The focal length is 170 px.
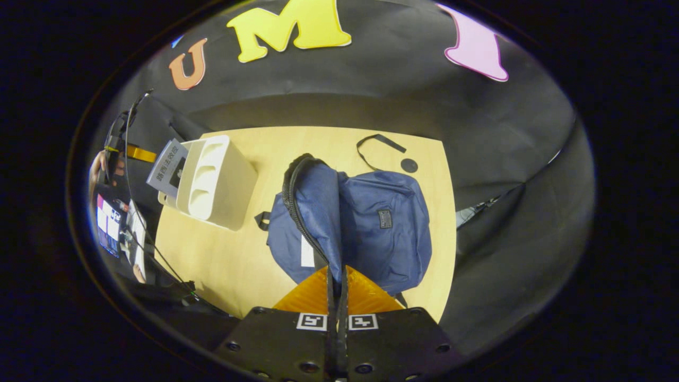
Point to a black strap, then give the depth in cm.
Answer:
[394,144], 53.7 cm

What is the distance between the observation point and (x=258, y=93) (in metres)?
0.432

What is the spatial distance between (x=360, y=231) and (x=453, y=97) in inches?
18.73

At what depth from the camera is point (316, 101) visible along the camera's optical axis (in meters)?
0.456

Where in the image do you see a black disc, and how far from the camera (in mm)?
(408, 165), 498 mm

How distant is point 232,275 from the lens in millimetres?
385

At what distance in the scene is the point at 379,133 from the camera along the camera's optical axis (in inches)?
22.13

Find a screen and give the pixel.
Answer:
[109, 223]

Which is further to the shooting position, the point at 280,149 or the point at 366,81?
the point at 280,149

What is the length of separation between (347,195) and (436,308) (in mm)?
434

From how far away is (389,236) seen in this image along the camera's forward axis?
0.375m

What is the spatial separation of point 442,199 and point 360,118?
0.392 metres

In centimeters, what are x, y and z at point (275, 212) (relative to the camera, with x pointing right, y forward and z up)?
(-17.9, 44.1, -5.3)

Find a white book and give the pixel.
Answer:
(306,252)

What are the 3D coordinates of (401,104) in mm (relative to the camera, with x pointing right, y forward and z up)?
(175, 405, 296)

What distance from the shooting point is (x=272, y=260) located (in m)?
0.404

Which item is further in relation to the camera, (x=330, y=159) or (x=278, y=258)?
(x=330, y=159)

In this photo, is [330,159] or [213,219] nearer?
[213,219]

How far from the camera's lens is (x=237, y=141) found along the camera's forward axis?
61.7cm

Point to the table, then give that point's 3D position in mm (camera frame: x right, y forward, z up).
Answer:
(212, 254), at (-424, 413, -224)

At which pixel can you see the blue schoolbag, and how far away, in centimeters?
[382,223], 38.8 centimeters

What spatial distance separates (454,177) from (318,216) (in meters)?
0.762

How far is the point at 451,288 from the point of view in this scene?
71.1cm
